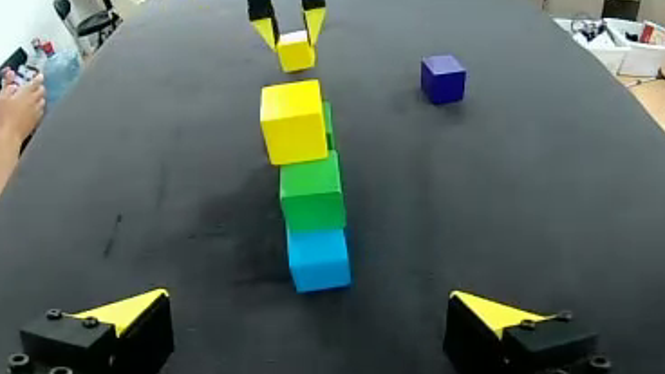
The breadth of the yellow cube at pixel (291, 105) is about 3.0 cm.
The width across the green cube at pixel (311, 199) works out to 3.0 cm.
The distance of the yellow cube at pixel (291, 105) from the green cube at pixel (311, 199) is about 4.7 cm.
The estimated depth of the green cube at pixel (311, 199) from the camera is 18.5 cm.
